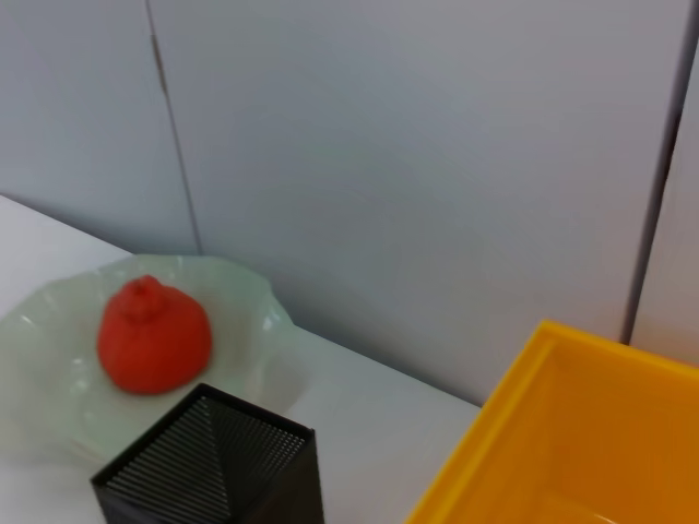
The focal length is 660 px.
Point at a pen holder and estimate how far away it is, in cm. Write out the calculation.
Location: (209, 464)
Opposite edges: (120, 454), (316, 454)
Apparent span = 316 - 120 = 196 px
Real span ≈ 8.9 cm
Depth = focal length × real span / apparent span = 660 × 8.9 / 196 = 30.0 cm
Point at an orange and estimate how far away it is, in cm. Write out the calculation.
Location: (154, 333)
Opposite edges: (126, 392), (179, 290)
Apparent span = √((179 - 126)² + (392 - 290)²) = 115 px
Real span ≈ 8.0 cm
Depth = focal length × real span / apparent span = 660 × 8.0 / 115 = 45.9 cm
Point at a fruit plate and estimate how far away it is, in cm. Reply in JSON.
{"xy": [253, 298], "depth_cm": 53.1}
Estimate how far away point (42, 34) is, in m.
0.610
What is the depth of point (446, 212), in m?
0.457
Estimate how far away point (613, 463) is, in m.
0.386
